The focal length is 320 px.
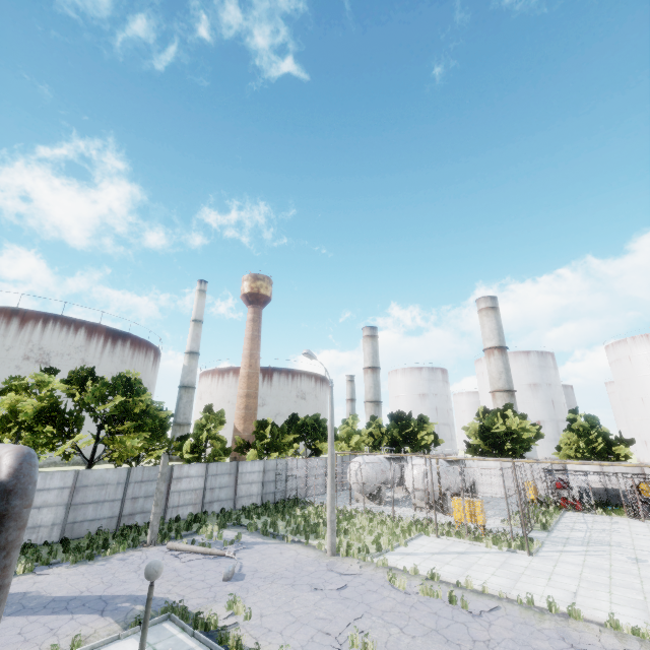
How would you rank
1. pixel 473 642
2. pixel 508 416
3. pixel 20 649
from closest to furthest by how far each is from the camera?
pixel 20 649 → pixel 473 642 → pixel 508 416

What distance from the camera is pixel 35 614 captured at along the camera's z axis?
10773 mm

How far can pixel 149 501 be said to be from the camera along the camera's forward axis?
22062 mm

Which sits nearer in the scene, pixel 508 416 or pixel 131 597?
pixel 131 597

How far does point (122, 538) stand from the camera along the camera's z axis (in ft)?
59.2

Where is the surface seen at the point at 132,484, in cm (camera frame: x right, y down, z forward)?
(-1270, 1055, 2144)

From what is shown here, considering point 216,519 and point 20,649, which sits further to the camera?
point 216,519

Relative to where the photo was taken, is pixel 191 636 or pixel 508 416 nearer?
pixel 191 636

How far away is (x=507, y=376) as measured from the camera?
79375mm

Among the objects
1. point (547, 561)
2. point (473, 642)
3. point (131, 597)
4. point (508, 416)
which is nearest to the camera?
point (473, 642)

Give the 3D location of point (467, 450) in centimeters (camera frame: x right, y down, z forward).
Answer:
(1813, 1593, 4128)

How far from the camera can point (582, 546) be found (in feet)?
59.5

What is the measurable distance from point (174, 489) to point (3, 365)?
215ft

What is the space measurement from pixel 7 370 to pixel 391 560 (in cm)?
8081

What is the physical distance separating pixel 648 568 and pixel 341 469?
2702 cm

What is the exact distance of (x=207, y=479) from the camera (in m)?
25.5

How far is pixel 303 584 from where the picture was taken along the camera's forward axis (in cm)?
1319

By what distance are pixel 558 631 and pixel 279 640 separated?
8431 mm

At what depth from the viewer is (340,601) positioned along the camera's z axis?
11.8 m

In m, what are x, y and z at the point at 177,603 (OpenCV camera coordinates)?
(-4.93, 9.30, 10.84)

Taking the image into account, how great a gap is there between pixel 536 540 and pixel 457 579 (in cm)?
851

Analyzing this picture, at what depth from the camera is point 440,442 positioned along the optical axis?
4394 centimetres

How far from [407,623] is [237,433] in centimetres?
6110
